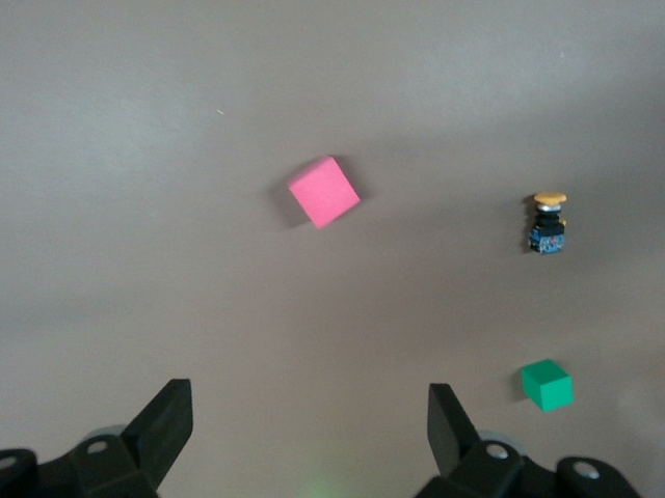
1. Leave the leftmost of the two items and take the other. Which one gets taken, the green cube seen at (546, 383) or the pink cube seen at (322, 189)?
the green cube
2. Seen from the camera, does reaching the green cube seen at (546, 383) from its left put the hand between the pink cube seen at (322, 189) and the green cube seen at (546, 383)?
yes
